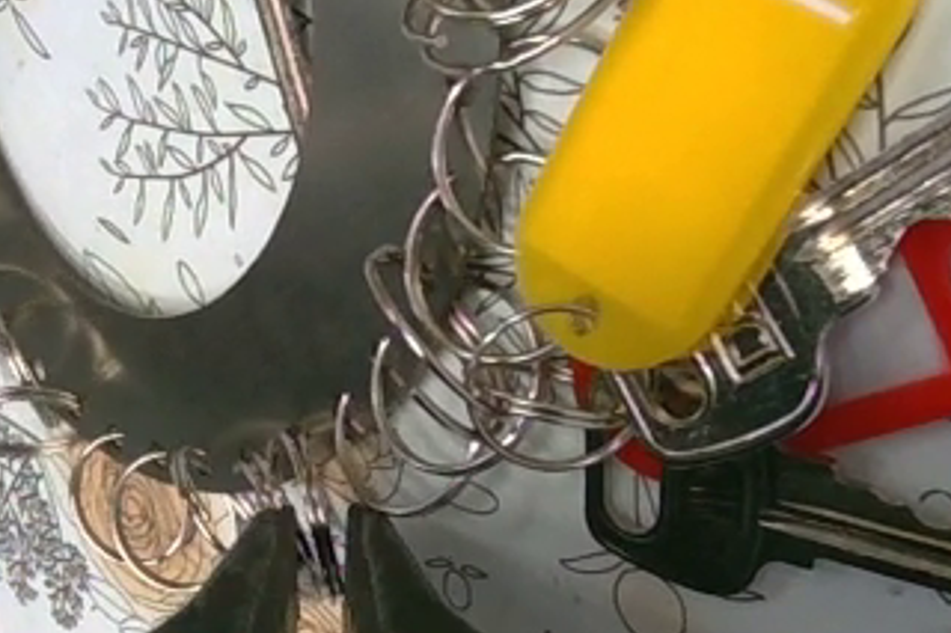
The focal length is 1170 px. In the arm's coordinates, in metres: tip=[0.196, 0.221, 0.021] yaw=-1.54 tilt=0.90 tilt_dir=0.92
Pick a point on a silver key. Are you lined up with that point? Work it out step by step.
Silver key: at (750, 390)
Going straight down, the gripper lands at: (345, 519)
Gap right in the image ~ 0.051 m
Gap up in the image ~ 0.031 m
Image right, in the arm's axes = (cos(yaw), sin(yaw)) = (cos(-1.54), sin(-1.54)) = (0.031, -1.000)
Image up, in the arm's axes = (-sin(yaw), cos(yaw)) = (1.000, 0.031)
Move = gap right * image right + gap up * image up = 0.051 * (0.031, -1.000) + 0.031 * (1.000, 0.031) = (0.033, -0.050) m
Target = tip + move = (0.196, 0.221) + (0.033, -0.050) = (0.229, 0.171) m
Length of the move = sqrt(0.033**2 + (-0.050)**2) = 0.060 m
Lined up (within 0.02 m)? 0.060 >= 0.02, so no
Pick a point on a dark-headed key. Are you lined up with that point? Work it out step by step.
Dark-headed key: at (756, 509)
Going straight down, the gripper lands at: (345, 519)
Gap right in the image ~ 0.053 m
Gap up in the image ~ 0.019 m
Image right, in the arm's axes = (cos(yaw), sin(yaw)) = (cos(-1.54), sin(-1.54)) = (0.031, -1.000)
Image up, in the arm's axes = (-sin(yaw), cos(yaw)) = (1.000, 0.031)
Move = gap right * image right + gap up * image up = 0.053 * (0.031, -1.000) + 0.019 * (1.000, 0.031) = (0.021, -0.052) m
Target = tip + move = (0.196, 0.221) + (0.021, -0.052) = (0.217, 0.169) m
Length of the move = sqrt(0.021**2 + (-0.052)**2) = 0.056 m
Lined up (within 0.02 m)? 0.056 >= 0.02, so no
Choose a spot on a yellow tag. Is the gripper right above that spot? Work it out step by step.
Yellow tag: at (750, 49)
Going straight down, the gripper lands at: (345, 519)
Gap right in the image ~ 0.050 m
Gap up in the image ~ 0.062 m
Image right, in the arm's axes = (cos(yaw), sin(yaw)) = (cos(-1.54), sin(-1.54)) = (0.031, -1.000)
Image up, in the arm's axes = (-sin(yaw), cos(yaw)) = (1.000, 0.031)
Move = gap right * image right + gap up * image up = 0.050 * (0.031, -1.000) + 0.062 * (1.000, 0.031) = (0.064, -0.048) m
Target = tip + move = (0.196, 0.221) + (0.064, -0.048) = (0.260, 0.173) m
Length of the move = sqrt(0.064**2 + (-0.048)**2) = 0.080 m
Lined up (within 0.02 m)? 0.080 >= 0.02, so no
